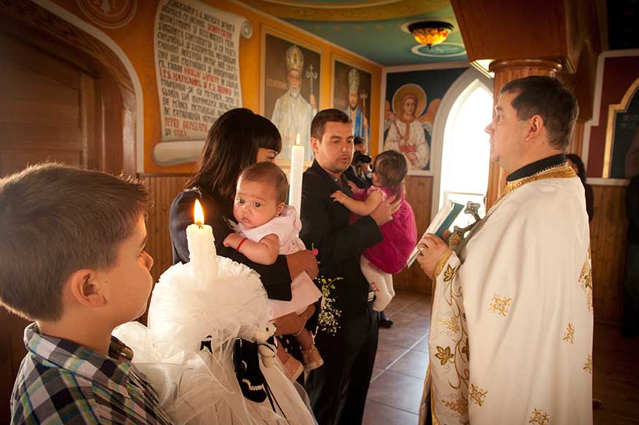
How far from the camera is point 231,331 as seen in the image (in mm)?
945

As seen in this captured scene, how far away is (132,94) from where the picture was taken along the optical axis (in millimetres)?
3338

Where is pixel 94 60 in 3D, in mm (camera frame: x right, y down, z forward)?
(-1516, -1022, 3126)

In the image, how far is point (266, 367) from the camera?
3.31ft

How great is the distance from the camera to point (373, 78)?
6665 mm

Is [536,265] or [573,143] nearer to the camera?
[536,265]

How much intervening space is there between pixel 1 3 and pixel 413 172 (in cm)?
520

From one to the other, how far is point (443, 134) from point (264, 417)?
6000mm

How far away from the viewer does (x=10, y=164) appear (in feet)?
9.05

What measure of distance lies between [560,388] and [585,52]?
319 cm

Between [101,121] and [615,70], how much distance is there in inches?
217

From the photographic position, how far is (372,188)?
2.30 meters

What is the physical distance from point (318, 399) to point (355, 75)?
16.4 feet

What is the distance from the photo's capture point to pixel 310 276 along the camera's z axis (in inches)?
58.5

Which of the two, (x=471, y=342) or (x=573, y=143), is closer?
(x=471, y=342)

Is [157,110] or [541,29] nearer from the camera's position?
[541,29]

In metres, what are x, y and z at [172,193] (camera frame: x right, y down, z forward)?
(-1.17, -0.15, 3.67)

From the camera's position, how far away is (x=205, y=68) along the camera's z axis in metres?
3.91

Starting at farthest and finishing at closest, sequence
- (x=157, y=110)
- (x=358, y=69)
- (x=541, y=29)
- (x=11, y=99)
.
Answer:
(x=358, y=69), (x=157, y=110), (x=11, y=99), (x=541, y=29)

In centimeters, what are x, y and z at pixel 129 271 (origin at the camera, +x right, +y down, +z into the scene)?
(-32, 10, 78)

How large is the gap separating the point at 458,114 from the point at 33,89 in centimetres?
536

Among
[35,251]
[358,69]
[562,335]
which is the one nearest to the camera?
[35,251]

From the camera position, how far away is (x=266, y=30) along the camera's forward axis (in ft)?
15.0
